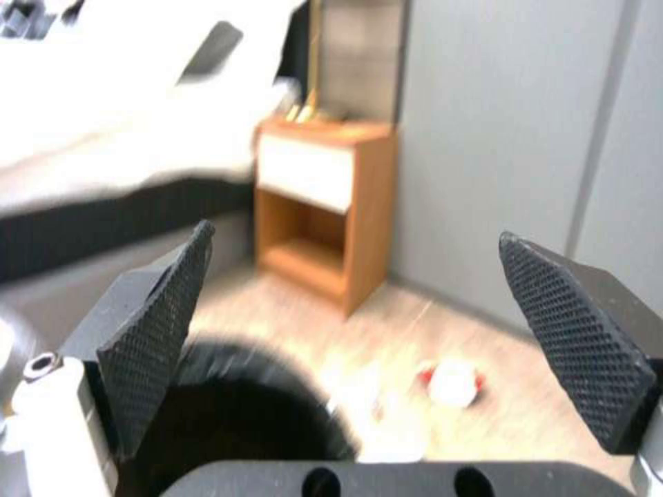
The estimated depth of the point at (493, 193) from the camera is 1043 mm.
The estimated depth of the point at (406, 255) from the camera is 1263 mm.
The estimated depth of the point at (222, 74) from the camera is 1165 mm.
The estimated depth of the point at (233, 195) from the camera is 1178 mm.
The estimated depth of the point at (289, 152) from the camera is 1066 mm.
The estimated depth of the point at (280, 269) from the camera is 1224 mm.
